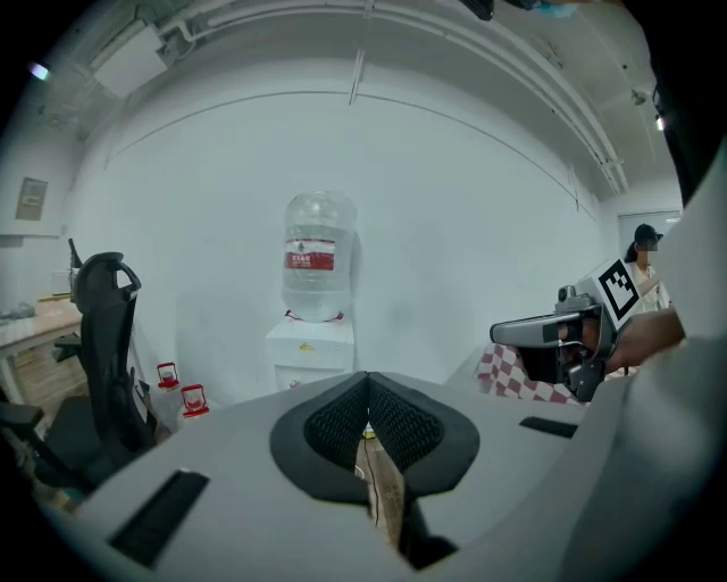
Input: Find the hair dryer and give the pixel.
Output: I can't tell, because I don't see any hair dryer.
